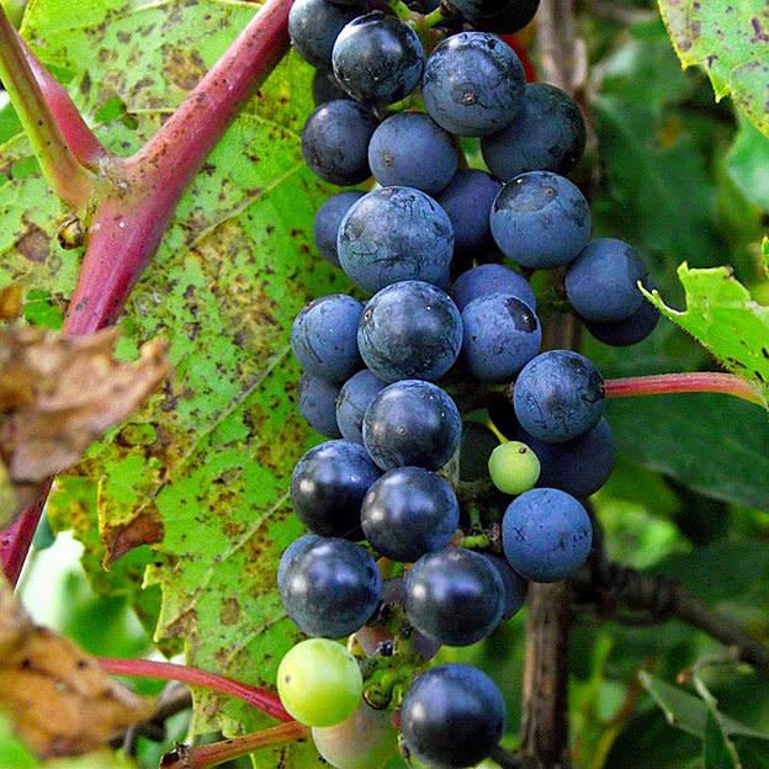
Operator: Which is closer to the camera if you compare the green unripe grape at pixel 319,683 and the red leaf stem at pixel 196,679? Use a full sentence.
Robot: Depth-wise, of the green unripe grape at pixel 319,683 and the red leaf stem at pixel 196,679, the nearer is the green unripe grape.
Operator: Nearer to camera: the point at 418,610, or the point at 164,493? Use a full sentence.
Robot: Comparing how far the point at 418,610 and the point at 164,493 are from the camera, the nearer is the point at 418,610.
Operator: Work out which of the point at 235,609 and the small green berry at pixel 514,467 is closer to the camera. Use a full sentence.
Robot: Of the small green berry at pixel 514,467 and the point at 235,609, the one nearer the lens is the small green berry at pixel 514,467.
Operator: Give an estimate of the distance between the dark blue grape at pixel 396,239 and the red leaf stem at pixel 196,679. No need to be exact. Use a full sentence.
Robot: Taking depth into account, the dark blue grape at pixel 396,239 and the red leaf stem at pixel 196,679 are 7cm apart.
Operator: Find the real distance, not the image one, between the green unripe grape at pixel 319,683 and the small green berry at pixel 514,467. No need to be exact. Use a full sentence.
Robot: Measured point to point, the green unripe grape at pixel 319,683 and the small green berry at pixel 514,467 are 4cm apart.
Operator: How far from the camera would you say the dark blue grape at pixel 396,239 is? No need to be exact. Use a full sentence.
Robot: In camera coordinates, the dark blue grape at pixel 396,239 has a depth of 22cm.
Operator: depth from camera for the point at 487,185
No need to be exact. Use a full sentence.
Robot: In camera coordinates, the point at 487,185 has a depth of 23cm.
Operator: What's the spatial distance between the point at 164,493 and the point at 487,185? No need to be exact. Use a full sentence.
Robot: As the crow flies, the point at 164,493 to the point at 487,185 is 6cm.
